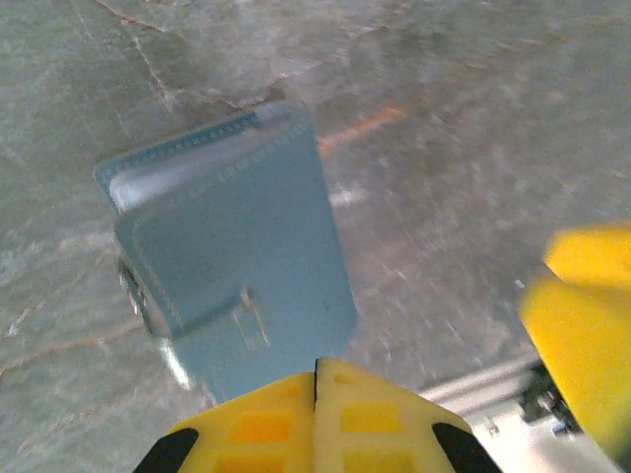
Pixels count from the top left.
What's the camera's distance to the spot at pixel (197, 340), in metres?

0.117m.

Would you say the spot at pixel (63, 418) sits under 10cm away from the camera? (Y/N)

N.

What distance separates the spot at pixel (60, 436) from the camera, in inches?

The depth is 7.1in.

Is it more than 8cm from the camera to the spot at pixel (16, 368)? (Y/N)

Y.

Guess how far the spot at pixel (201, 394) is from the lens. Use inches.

It's roughly 7.8in from the lens.

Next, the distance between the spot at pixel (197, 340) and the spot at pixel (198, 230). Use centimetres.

I get 3.5cm.

